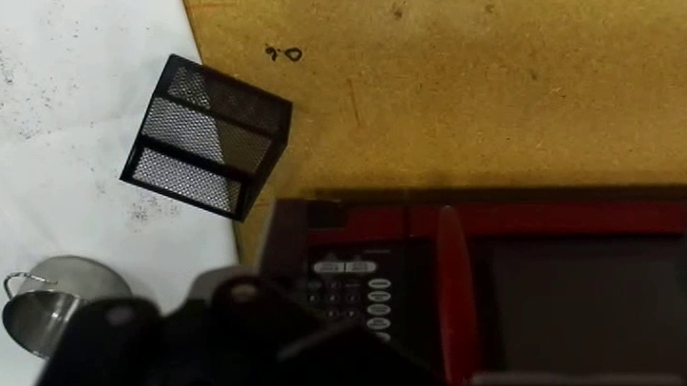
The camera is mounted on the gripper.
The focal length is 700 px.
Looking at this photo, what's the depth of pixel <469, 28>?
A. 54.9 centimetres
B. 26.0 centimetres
A
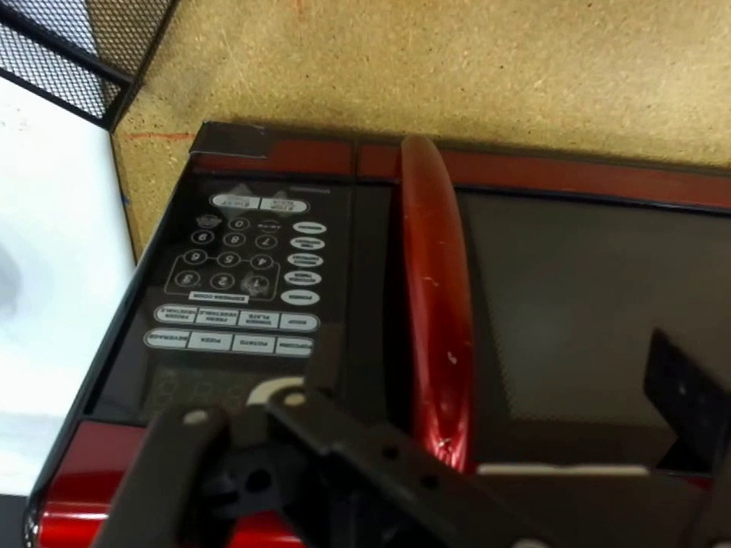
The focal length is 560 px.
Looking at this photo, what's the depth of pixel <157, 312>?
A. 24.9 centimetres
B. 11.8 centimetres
A
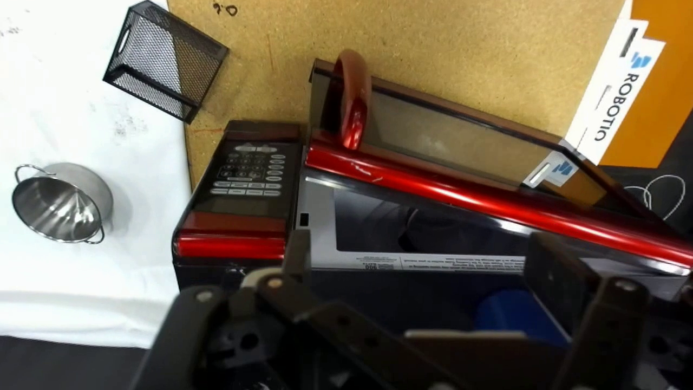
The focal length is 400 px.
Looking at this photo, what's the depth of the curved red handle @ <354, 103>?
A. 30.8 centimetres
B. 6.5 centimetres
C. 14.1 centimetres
A
